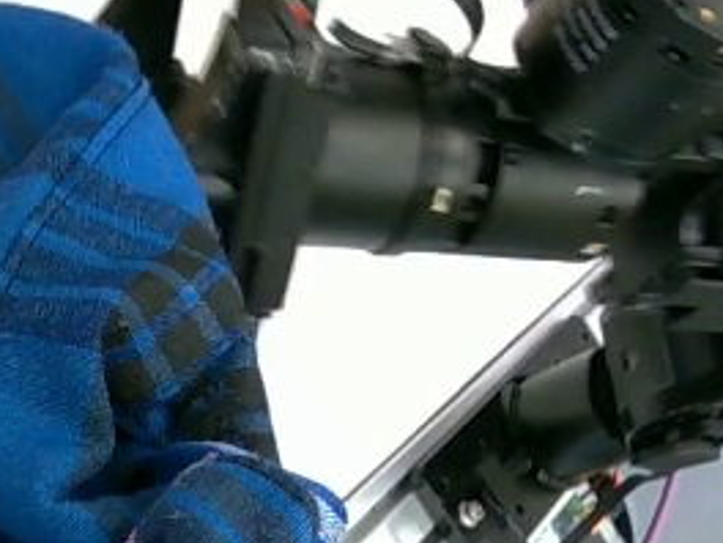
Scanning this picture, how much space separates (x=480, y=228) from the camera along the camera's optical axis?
31.3 cm

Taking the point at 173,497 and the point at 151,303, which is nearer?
the point at 173,497

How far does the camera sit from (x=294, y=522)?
4.87 inches

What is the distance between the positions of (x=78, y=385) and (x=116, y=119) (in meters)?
0.043

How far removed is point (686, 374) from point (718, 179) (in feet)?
0.629

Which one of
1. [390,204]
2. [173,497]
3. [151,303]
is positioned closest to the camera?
[173,497]

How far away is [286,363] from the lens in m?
0.513

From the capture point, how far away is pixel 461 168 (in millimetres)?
302

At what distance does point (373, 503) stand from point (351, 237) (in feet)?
0.793

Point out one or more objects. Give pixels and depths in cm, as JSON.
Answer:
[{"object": "shirt", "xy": [53, 374], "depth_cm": 13.2}]

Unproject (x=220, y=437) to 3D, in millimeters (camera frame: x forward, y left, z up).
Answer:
(139, 19, -22)

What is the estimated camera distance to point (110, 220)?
0.486 ft

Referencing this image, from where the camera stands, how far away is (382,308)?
0.576 metres

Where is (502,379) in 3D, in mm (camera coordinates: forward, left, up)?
(615, -79, -62)

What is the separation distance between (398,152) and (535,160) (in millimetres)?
41

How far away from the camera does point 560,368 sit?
57.2 cm

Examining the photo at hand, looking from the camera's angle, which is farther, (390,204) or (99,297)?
(390,204)

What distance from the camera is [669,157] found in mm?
308
